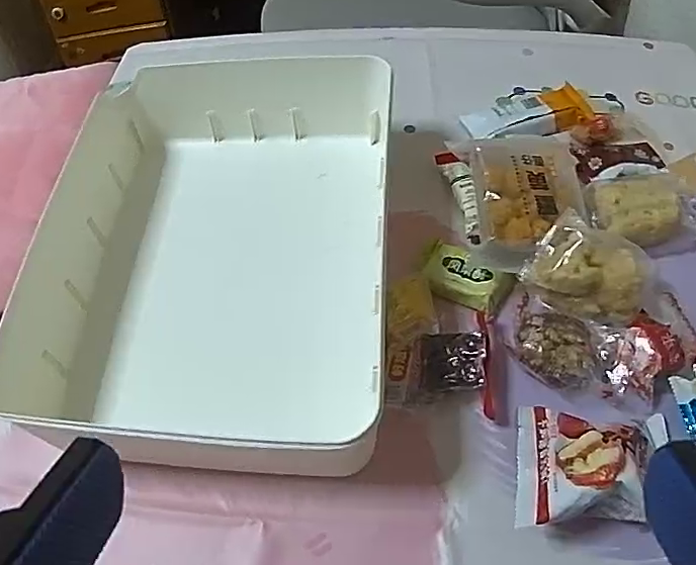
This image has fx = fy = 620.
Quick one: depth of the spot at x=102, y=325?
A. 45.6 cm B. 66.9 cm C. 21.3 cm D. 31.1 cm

A

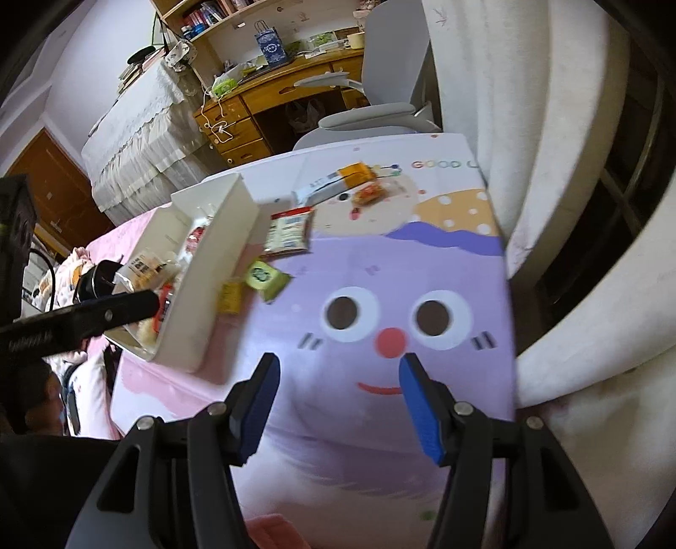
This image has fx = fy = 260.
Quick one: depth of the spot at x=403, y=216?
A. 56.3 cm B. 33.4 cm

B

